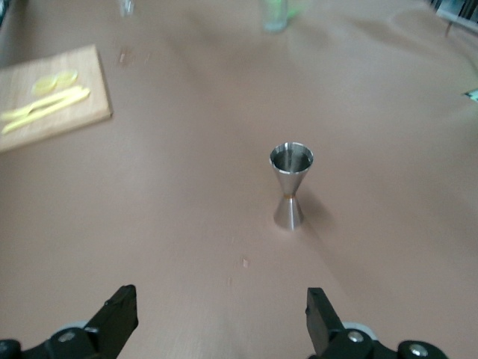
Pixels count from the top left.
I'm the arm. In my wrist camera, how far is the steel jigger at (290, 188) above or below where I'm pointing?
up by 4.0 cm
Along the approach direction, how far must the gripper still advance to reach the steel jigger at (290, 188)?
18.1 cm
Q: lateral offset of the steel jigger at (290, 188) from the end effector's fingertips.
right by 6.8 cm
